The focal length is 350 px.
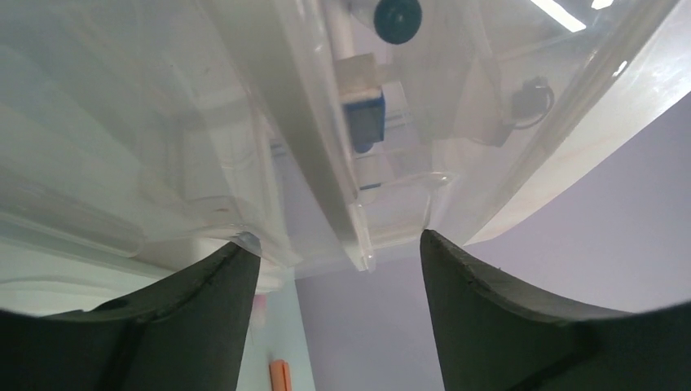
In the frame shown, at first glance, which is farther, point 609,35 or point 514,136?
point 514,136

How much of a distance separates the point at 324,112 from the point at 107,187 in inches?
2.78

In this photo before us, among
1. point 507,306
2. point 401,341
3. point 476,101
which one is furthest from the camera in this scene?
point 401,341

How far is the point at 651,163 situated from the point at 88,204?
87.9 cm

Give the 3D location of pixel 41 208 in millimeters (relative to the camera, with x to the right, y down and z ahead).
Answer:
(-85, 3, 96)

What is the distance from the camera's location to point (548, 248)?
0.656 m

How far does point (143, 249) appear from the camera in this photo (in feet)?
0.423

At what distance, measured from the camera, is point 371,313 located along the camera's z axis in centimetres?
65.2

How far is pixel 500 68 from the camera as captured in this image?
84mm

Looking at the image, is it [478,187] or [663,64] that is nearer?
[663,64]

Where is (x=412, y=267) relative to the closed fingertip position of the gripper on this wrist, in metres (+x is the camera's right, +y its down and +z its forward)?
(0.126, 0.117, 0.516)

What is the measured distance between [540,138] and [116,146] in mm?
120

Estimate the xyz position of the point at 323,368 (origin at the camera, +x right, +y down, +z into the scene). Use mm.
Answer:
(-42, 312, 634)

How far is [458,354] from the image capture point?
0.099 metres

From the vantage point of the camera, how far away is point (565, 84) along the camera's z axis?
0.087 meters

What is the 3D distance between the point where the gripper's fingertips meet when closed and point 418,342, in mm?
563

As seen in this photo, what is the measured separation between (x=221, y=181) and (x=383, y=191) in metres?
0.056

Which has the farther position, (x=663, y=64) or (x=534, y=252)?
(x=534, y=252)

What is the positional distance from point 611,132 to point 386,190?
7.0 cm

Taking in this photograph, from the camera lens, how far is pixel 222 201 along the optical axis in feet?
0.391

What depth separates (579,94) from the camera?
0.088 meters

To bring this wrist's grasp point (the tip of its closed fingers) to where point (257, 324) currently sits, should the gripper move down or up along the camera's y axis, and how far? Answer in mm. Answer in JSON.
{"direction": "down", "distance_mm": 123}

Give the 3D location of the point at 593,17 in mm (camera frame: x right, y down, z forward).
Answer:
(51, -37, 72)

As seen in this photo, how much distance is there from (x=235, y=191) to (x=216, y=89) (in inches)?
1.73

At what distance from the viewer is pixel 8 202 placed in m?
0.090

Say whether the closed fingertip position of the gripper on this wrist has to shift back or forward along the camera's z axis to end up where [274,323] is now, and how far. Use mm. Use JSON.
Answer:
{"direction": "forward", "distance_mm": 297}

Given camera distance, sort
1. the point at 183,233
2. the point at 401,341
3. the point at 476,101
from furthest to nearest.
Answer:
the point at 401,341
the point at 183,233
the point at 476,101
